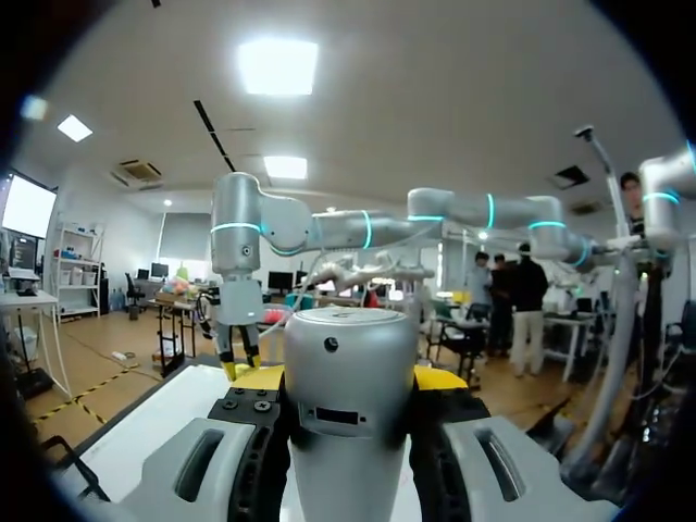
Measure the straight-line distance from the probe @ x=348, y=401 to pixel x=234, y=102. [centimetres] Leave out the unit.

248.7

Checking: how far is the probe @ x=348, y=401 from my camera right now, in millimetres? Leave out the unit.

69

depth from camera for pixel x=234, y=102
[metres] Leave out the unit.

1.554

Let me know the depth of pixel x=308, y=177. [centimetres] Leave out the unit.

339.6

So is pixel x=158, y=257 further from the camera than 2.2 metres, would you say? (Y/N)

Y

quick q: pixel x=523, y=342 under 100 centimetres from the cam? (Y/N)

N

